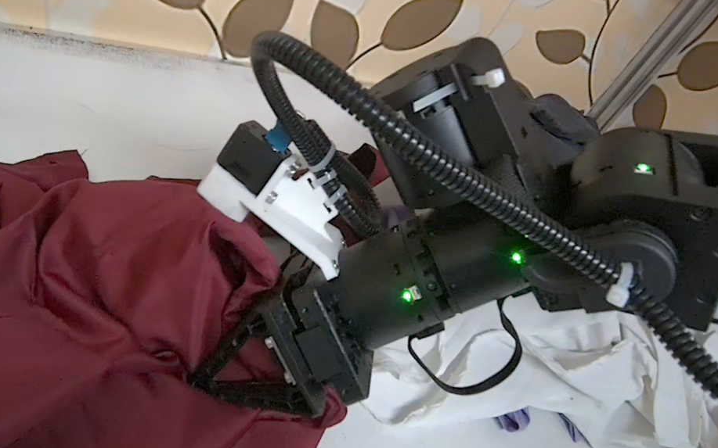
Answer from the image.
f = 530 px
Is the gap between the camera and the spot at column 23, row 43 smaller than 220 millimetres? No.
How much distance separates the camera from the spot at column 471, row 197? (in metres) 0.205 metres.
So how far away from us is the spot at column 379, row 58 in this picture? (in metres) 0.691 metres.
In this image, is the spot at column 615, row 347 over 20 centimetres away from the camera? Yes.
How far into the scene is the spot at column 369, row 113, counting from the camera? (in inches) 7.6 inches.
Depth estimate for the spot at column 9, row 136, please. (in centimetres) 40.1 centimetres.
